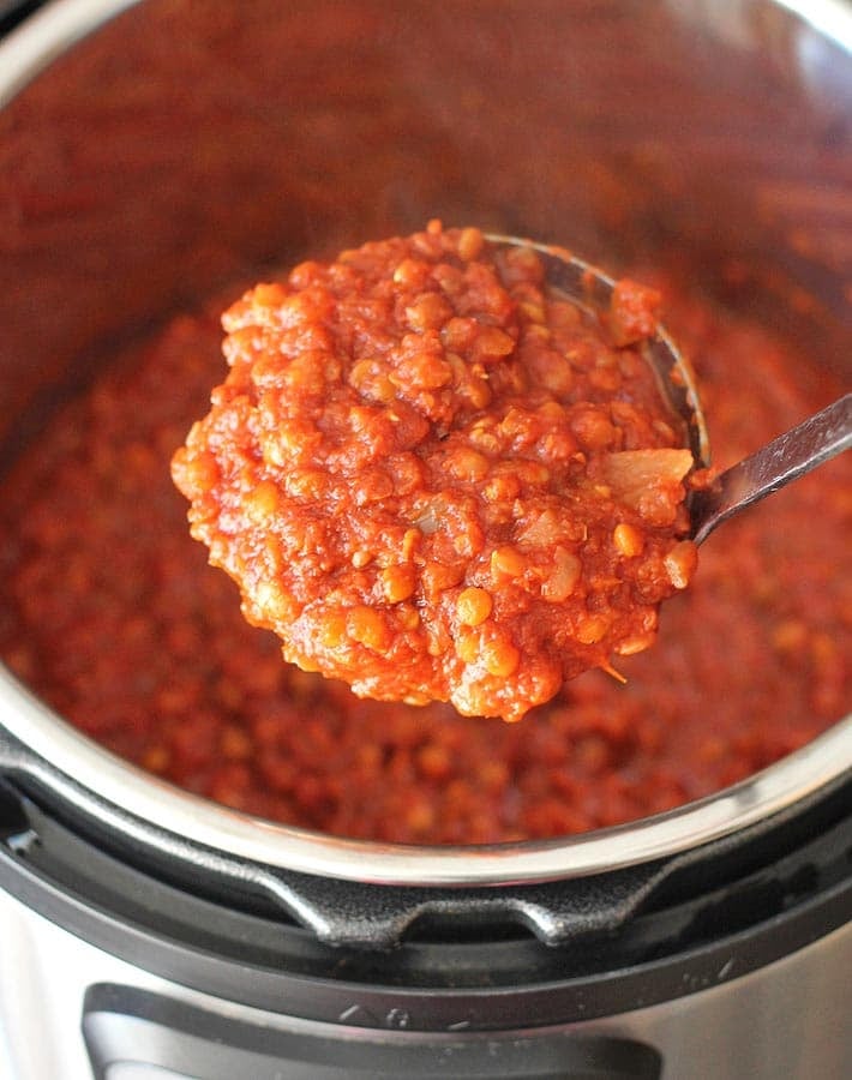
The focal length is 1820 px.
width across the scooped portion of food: 92 mm
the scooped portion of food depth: 328 mm
